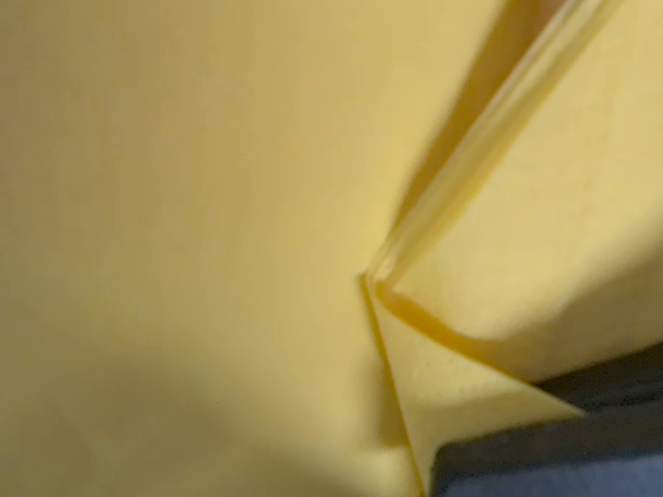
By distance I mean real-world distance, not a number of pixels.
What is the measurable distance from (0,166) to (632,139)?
0.237ft

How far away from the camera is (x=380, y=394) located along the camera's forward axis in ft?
0.237

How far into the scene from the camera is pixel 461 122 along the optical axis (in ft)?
0.200

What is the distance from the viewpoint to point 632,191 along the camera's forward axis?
0.063 m

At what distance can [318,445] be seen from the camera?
72 millimetres

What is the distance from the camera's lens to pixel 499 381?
2.53 inches

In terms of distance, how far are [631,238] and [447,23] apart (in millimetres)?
38

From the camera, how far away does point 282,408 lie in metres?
0.069

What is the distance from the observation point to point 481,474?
0.061 meters

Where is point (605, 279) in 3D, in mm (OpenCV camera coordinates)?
(41, 4, 67)

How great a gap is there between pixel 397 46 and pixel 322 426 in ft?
0.162

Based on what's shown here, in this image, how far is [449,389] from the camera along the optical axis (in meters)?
0.067

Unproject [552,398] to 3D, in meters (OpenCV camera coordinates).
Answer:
(0.032, 0.020, 0.065)

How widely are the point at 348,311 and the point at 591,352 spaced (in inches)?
1.54

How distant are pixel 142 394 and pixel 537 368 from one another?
0.182 ft

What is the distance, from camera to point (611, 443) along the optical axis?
0.056m

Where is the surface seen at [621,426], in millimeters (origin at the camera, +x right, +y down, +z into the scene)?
(38, 22, 57)
